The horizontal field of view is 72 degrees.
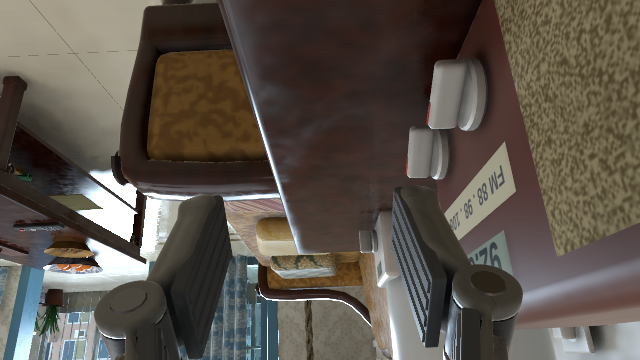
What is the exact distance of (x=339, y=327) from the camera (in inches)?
163.88

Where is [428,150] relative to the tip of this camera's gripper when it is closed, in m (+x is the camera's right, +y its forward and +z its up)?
(0.075, 0.155, 0.039)

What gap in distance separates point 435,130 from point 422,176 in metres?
0.034

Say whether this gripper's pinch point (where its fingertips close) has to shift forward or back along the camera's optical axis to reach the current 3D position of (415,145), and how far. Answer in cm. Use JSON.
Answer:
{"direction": "forward", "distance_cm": 15.3}

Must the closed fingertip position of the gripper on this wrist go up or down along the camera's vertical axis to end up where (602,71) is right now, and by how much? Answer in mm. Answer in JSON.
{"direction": "up", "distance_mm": 52}

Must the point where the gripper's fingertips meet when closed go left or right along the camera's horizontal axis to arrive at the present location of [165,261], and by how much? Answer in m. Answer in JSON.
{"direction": "left", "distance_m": 0.036}

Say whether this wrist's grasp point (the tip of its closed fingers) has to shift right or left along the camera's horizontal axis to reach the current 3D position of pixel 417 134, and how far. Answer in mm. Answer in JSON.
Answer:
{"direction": "right", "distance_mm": 66}

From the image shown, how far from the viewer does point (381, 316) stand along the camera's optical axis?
6.926 feet

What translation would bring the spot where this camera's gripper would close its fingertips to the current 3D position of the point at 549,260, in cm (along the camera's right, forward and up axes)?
(9.0, 3.0, -1.1)

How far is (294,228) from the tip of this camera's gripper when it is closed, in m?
0.496

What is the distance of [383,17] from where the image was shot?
0.238 meters

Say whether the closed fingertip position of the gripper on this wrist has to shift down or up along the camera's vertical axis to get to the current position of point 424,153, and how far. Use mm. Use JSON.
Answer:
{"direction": "up", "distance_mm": 37}

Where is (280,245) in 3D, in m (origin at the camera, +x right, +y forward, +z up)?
(-0.167, 1.852, -0.277)

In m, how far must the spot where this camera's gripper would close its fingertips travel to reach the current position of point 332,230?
0.516

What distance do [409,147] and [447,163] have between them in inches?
1.08

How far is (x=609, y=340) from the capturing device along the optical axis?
67.9 centimetres

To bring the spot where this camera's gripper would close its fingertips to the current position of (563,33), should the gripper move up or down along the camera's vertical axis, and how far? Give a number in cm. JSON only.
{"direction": "up", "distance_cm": 6.9}

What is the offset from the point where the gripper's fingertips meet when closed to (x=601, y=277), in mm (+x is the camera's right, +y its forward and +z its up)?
(90, 1, -10)

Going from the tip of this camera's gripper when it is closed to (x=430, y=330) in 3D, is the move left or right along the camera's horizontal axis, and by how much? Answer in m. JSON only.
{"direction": "right", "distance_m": 0.031}

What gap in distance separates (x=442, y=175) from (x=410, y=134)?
0.034 meters
